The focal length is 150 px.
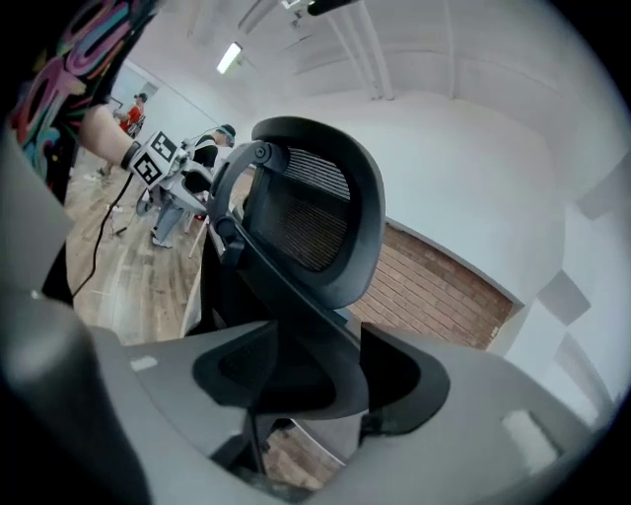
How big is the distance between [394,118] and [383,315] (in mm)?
1600

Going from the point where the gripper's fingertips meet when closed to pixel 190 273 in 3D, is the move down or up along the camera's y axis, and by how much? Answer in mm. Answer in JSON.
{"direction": "down", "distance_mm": 203}

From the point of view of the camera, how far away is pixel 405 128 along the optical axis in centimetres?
91.9

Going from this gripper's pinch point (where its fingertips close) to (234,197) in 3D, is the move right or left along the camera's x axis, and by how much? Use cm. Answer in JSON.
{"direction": "left", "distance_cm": 126.1}

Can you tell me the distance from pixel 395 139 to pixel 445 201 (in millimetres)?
649

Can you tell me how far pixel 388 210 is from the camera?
0.91 meters

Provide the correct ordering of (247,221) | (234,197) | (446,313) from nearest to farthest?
(247,221) < (446,313) < (234,197)

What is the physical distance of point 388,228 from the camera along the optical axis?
0.94 m

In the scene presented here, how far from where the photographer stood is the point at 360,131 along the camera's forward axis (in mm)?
1133

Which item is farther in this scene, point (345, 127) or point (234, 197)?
point (234, 197)

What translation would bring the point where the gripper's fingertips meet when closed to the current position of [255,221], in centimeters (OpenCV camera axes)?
(-8.0, -9.4, 9.5)

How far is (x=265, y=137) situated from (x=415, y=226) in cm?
92.9

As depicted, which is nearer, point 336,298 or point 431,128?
point 336,298

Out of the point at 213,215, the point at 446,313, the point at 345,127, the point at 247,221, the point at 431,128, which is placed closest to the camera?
the point at 213,215

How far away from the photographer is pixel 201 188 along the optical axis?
0.30m

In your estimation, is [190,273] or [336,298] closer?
[336,298]

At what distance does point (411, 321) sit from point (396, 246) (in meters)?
0.47

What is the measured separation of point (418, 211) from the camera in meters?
0.81

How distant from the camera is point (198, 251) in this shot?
1.69m

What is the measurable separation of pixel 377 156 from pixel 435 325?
48.85 inches

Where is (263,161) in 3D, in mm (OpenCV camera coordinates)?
(-61, -101, 150)

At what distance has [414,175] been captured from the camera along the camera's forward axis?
33.26 inches

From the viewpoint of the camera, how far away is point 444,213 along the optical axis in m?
0.72

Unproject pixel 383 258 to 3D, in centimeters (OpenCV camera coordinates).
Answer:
(42.6, 5.8, 92.1)

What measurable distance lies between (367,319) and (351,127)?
1.66m

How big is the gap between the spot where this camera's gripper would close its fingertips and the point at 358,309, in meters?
0.92

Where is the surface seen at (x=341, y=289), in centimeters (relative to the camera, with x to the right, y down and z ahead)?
(2.4, 4.0, 14.6)
